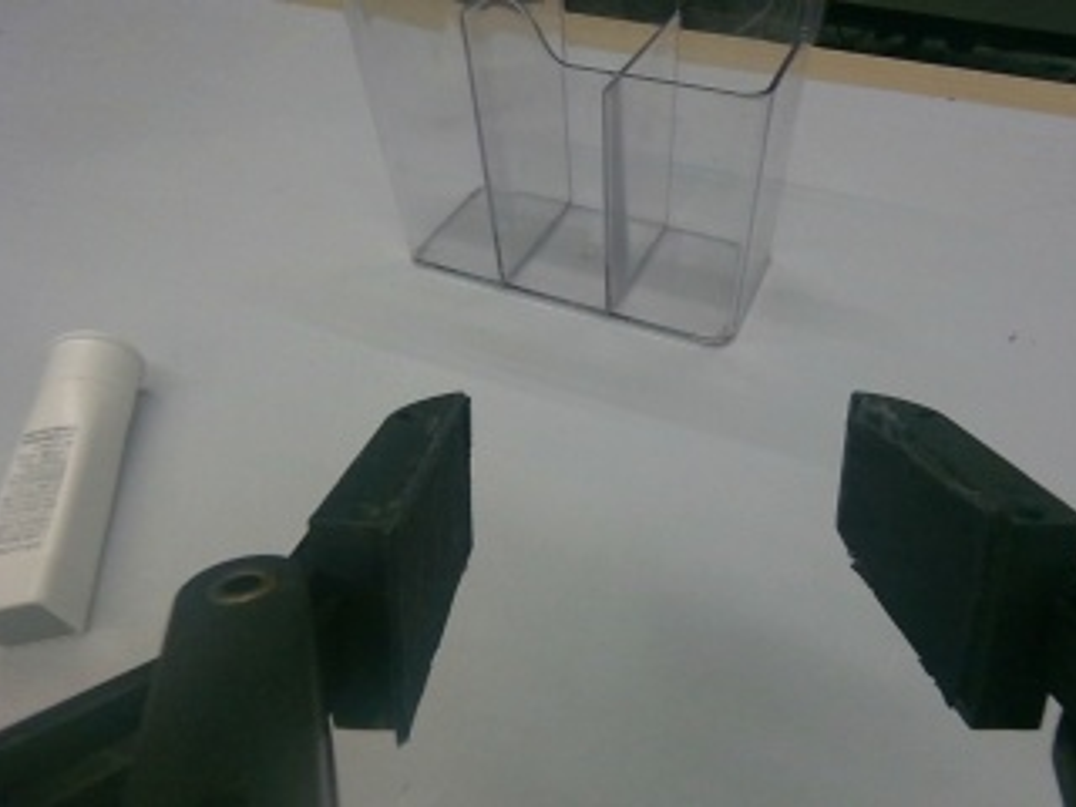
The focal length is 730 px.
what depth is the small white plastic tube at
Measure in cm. 16.9
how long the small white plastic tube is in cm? 8.7
